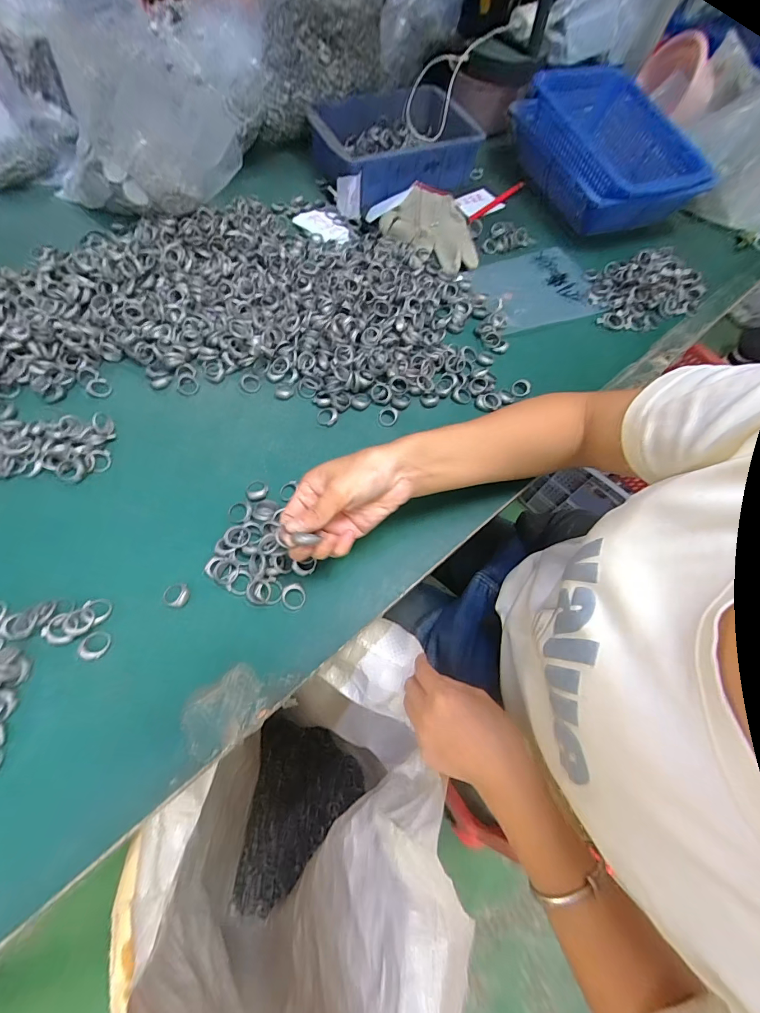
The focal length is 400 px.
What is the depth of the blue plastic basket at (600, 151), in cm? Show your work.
Edges: (534, 75), (666, 218)
Real span ≈ 32.6 cm
Apparent span = √((666 - 534)² + (218 - 75)²) = 195 px
Distance from the camera = focal length × real span / apparent span = 400 × 32.6 / 195 = 66.9 cm
